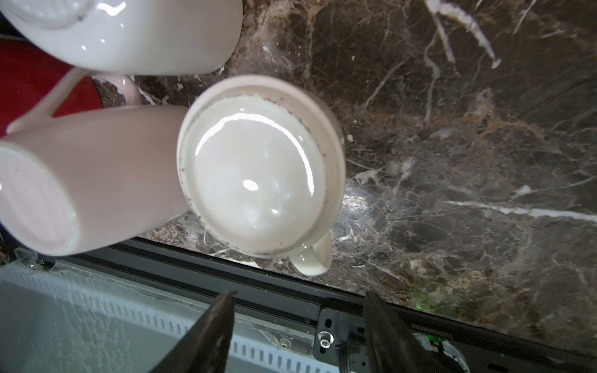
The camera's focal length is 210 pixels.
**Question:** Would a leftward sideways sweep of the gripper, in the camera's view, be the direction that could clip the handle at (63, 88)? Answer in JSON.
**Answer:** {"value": "yes"}

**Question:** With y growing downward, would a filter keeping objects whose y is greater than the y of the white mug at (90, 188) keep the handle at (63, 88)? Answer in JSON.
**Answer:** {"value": "no"}

